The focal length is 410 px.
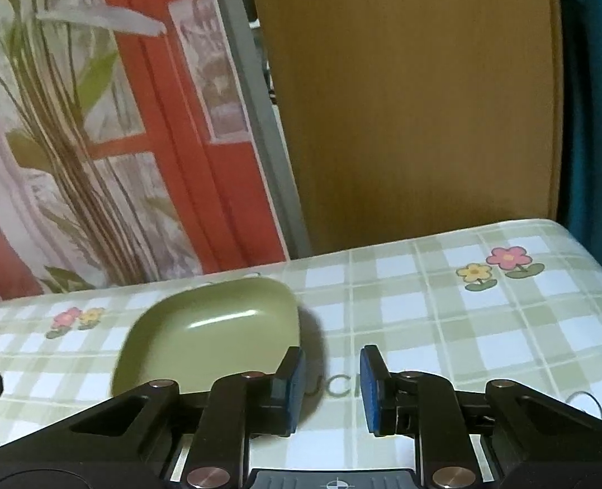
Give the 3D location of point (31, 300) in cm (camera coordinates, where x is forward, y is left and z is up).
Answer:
(48.9, 37.5, -7.4)

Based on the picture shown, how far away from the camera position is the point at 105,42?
34.4cm

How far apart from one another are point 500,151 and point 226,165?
27.6 cm

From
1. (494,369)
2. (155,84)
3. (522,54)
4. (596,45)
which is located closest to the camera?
(494,369)

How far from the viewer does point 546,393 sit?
21.7 centimetres

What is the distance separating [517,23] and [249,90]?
26.1 centimetres

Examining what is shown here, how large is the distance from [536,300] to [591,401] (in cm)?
10.4

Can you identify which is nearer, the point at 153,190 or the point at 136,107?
the point at 136,107

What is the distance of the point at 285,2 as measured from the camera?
1.110 feet

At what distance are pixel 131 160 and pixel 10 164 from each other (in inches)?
7.09

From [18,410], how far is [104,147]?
0.929 feet

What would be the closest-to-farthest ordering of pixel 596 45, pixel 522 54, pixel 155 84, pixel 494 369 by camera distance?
pixel 494 369
pixel 596 45
pixel 522 54
pixel 155 84

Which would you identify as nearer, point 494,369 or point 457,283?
point 494,369

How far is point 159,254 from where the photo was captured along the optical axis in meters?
0.487

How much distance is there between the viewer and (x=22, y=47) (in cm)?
33.7

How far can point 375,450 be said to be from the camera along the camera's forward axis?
0.727 ft

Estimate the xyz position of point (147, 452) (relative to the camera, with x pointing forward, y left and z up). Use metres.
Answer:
(0.063, 0.027, -0.036)

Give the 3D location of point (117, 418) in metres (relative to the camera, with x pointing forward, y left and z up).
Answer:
(0.075, 0.038, -0.035)

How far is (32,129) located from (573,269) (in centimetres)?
57.3

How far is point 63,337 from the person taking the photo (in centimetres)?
39.6

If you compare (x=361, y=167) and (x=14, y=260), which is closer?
(x=361, y=167)

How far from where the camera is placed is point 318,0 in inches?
13.14

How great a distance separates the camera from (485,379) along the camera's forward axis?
24.2 cm
